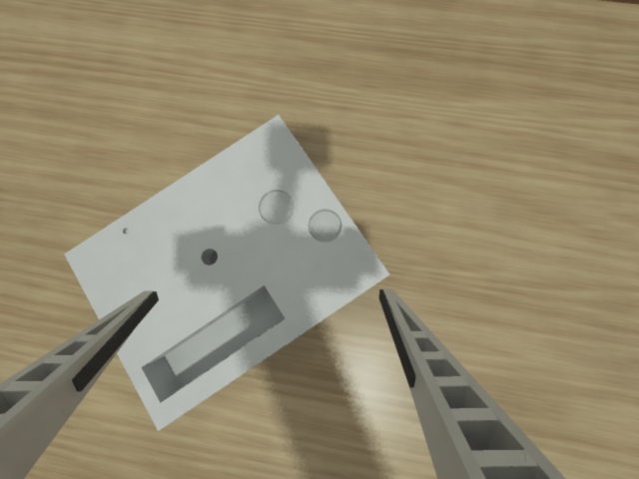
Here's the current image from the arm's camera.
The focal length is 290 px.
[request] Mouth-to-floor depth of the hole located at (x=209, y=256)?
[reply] 0.6 in
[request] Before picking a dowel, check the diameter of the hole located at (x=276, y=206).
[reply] 1.1 in
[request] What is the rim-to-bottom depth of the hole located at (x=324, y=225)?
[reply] 0.3 in
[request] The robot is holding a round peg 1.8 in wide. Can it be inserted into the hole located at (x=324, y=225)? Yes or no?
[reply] No
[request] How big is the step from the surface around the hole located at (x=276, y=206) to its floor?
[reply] 0.2 in
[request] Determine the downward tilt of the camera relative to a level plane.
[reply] 83°
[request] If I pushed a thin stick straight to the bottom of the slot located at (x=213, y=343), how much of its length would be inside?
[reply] 1.1 in
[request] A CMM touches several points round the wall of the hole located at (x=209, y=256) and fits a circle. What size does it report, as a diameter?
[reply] 0.5 in
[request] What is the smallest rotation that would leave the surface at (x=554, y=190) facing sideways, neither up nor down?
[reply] 90°
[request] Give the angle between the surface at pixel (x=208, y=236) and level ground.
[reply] 0°
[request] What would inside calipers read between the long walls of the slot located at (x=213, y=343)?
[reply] 1.2 in
